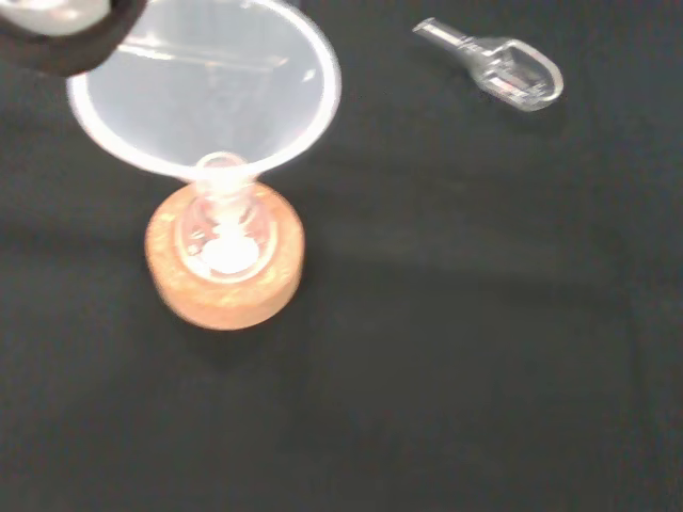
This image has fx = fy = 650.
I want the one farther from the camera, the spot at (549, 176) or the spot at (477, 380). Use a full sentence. In this photo, of the spot at (549, 176) and the spot at (477, 380), the more distant one is the spot at (549, 176).
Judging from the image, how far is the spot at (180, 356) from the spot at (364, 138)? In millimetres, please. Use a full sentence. From the spot at (180, 356) to the spot at (364, 138) it is 179 millimeters.
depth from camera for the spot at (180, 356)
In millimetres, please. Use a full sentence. The range from the camera to the spot at (180, 356) is 336 millimeters.
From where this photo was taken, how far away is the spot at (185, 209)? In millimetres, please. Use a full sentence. Looking through the camera, the spot at (185, 209) is about 328 millimeters away.
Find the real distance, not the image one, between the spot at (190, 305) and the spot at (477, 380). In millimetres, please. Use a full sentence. From the spot at (190, 305) to the spot at (477, 380) it is 156 millimeters.
